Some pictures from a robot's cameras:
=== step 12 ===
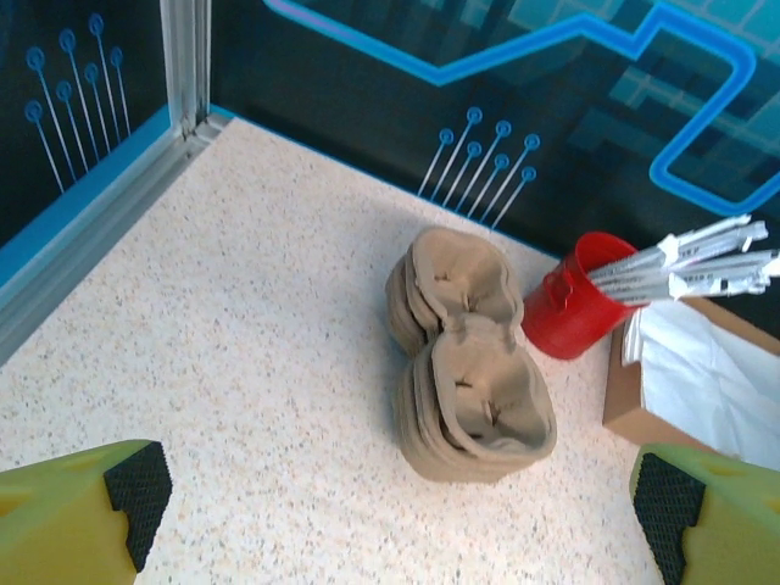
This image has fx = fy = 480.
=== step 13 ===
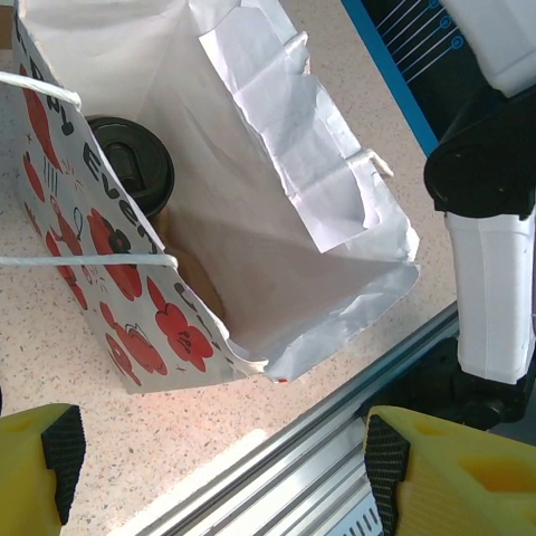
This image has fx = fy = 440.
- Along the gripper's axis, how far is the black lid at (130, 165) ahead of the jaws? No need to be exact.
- 25 cm.
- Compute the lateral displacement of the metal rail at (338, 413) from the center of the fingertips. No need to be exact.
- Right 13 cm.
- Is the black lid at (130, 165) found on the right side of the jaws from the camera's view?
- No.
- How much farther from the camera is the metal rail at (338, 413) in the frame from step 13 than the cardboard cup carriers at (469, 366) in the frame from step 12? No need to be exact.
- 9 cm.
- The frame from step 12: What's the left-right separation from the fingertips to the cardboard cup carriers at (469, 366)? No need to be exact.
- Right 6 cm.
